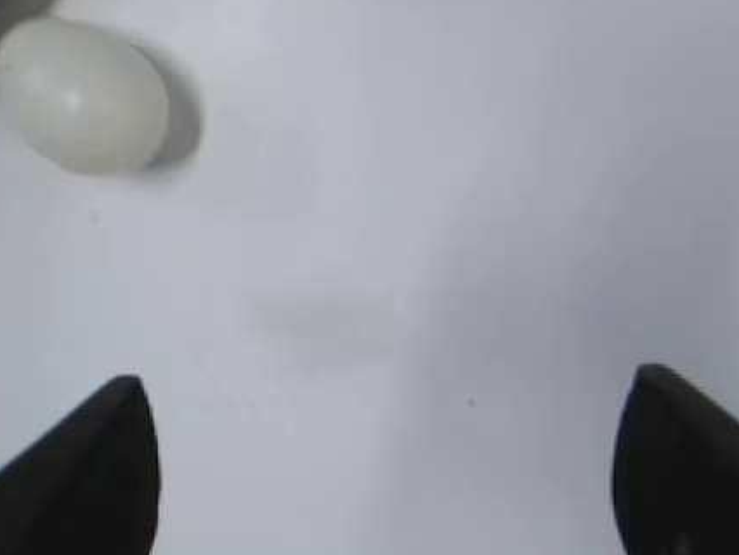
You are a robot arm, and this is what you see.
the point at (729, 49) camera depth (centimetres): 29.2
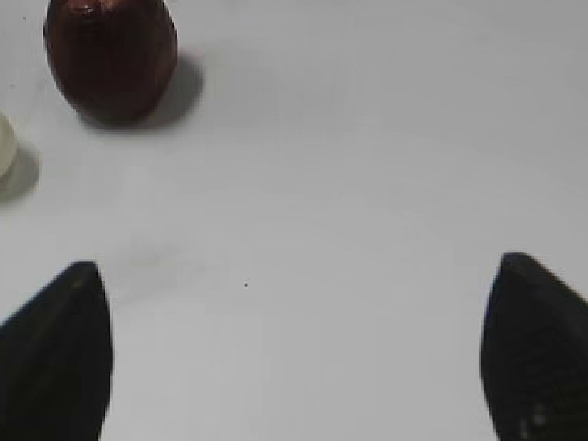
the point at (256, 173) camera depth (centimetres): 40.7
